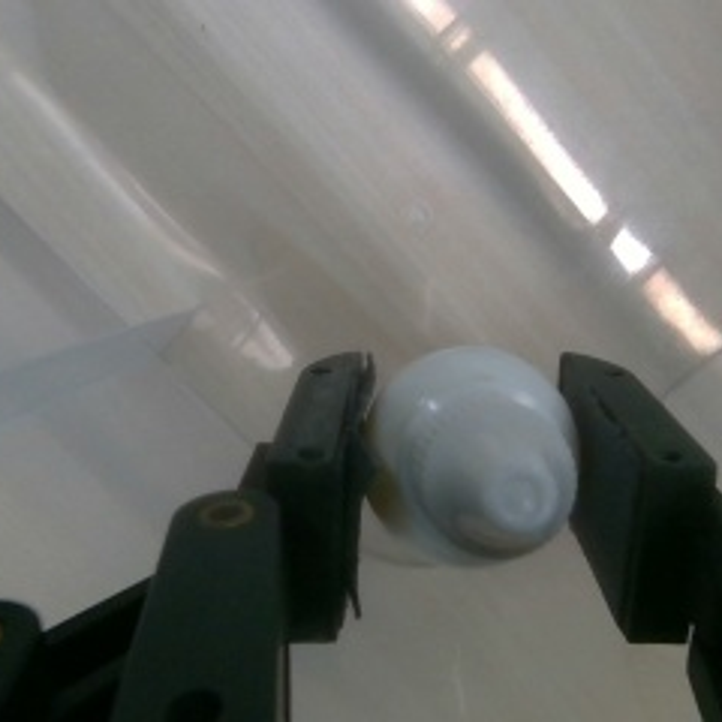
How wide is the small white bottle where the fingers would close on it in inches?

1.0

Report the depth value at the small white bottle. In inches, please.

3.1

